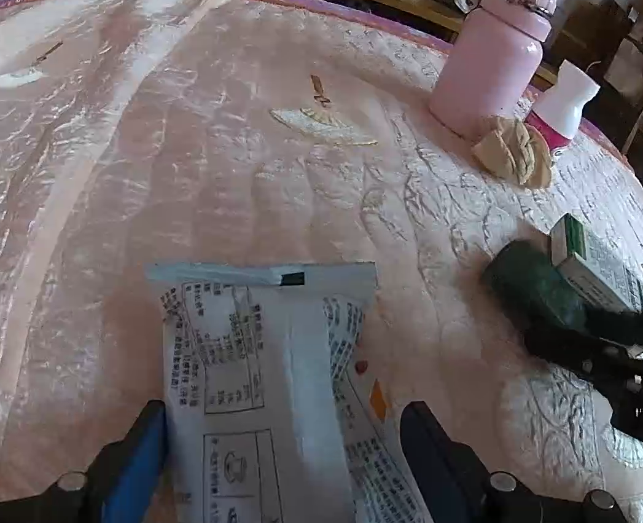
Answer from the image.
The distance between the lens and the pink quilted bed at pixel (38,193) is 150 millimetres.
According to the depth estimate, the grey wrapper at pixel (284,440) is 93 millimetres from the camera.
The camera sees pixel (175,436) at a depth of 95 millimetres.
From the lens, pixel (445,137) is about 282 millimetres away.
